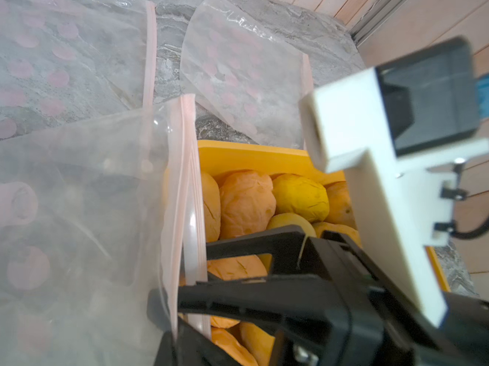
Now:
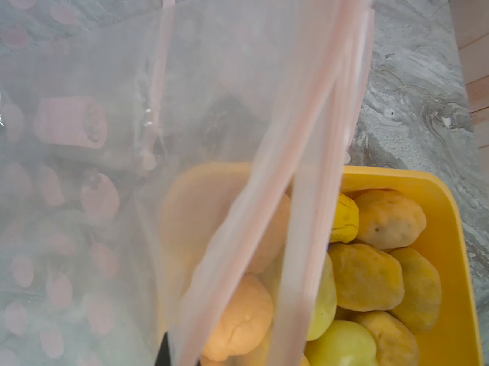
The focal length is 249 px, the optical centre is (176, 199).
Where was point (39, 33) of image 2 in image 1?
[42, 66]
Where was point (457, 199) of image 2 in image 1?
hidden
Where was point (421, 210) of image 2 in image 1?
hidden
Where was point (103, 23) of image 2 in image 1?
[96, 60]
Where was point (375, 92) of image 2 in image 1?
hidden
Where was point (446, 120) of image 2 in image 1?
hidden
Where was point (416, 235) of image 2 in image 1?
hidden
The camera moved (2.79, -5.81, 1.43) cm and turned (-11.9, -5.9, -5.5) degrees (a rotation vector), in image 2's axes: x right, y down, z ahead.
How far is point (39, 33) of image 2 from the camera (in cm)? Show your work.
Same point in image 1: (42, 66)
Lens distortion: small, but non-square pixels can throw off triangulation
Estimated depth ≈ 24.9 cm
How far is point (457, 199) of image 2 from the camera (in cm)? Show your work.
Same point in image 1: hidden, so can't triangulate
Estimated depth ≈ 38.8 cm
